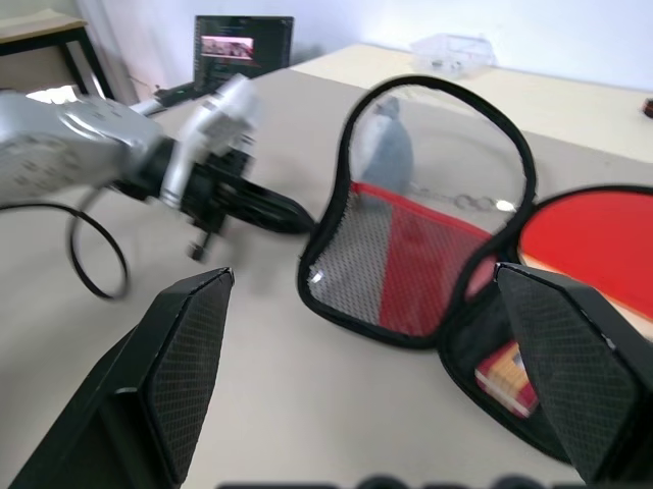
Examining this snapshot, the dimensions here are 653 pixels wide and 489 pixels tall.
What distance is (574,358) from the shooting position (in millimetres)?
73

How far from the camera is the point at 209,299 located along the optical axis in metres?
0.087

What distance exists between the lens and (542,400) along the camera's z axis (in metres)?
0.085

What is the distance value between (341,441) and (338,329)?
8.0 cm

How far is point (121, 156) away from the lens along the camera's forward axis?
0.298 m

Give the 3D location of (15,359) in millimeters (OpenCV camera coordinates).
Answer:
(-224, 84, 296)

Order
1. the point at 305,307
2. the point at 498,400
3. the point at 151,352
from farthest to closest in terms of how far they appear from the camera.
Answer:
the point at 305,307, the point at 498,400, the point at 151,352

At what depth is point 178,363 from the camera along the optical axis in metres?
0.070

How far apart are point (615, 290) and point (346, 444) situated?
19.4 cm

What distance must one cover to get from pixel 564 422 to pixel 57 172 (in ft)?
1.009

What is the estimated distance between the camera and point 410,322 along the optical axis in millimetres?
273

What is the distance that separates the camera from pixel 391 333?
0.268m

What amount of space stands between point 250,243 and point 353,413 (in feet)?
0.618

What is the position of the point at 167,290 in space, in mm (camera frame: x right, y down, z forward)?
(-31, 9, 83)

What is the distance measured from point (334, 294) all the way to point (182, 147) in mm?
157

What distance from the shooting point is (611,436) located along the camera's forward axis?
0.064 m

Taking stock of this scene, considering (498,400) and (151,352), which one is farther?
(498,400)

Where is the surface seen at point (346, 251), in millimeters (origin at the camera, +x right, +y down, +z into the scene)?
(20, 5, 305)

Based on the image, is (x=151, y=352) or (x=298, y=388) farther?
(x=298, y=388)

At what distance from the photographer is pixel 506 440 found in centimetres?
22.2

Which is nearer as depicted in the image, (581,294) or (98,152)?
(581,294)

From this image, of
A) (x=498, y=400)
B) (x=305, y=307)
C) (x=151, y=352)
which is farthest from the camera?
(x=305, y=307)

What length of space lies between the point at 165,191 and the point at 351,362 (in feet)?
0.612
